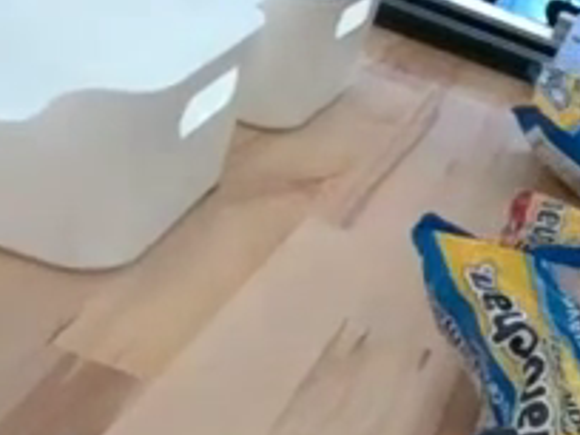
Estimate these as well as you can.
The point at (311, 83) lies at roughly 55 centimetres from the camera.
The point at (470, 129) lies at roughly 62 centimetres from the camera.
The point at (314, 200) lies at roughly 49 centimetres from the camera.
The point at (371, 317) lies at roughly 40 centimetres from the camera.
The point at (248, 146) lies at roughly 52 centimetres from the camera.
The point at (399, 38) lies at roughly 76 centimetres from the camera.
